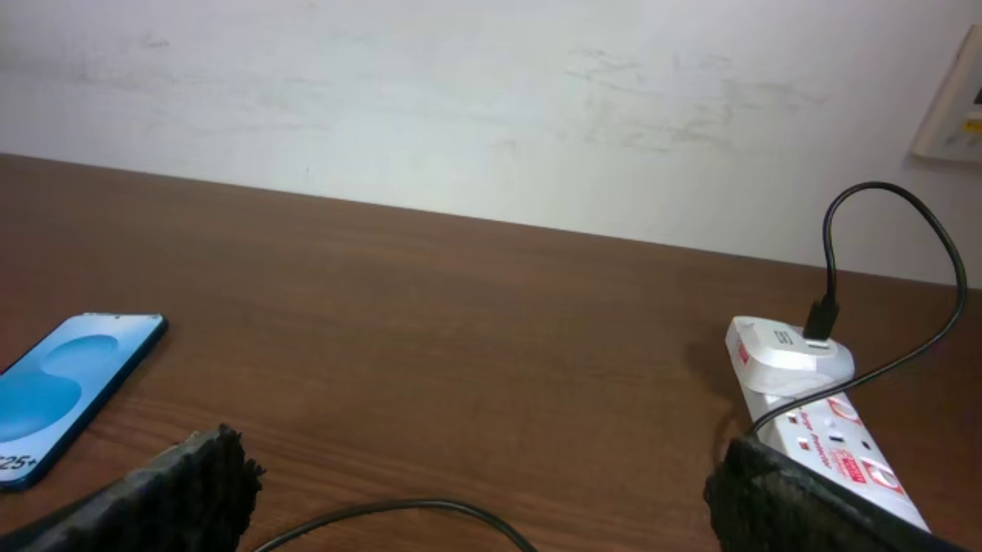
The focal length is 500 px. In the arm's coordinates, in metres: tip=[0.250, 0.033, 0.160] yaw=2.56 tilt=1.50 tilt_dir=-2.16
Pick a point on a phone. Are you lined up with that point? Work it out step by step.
Phone: pixel (63, 381)
Spot straight below the gripper: below the picture
Gap right in the picture ≈ -0.273 m
Gap up in the picture ≈ 0.184 m
Picture right, in the arm's axes = (cos(yaw), sin(yaw)) = (cos(2.56), sin(2.56)) = (-0.836, 0.549)
Picture up, in the arm's axes = (-sin(yaw), cos(yaw)) = (-0.549, -0.836)
Move = gap right × picture right + gap up × picture up = -0.273 × (-0.836, 0.549) + 0.184 × (-0.549, -0.836) = (0.127, -0.304) m
New position = tip + move = (0.250, 0.033) + (0.127, -0.304) = (0.377, -0.271) m
Length of the move = √(0.127² + (-0.304)²) = 0.329 m
Lined up (within 0.02 m)? 0.329 ≥ 0.02, so no
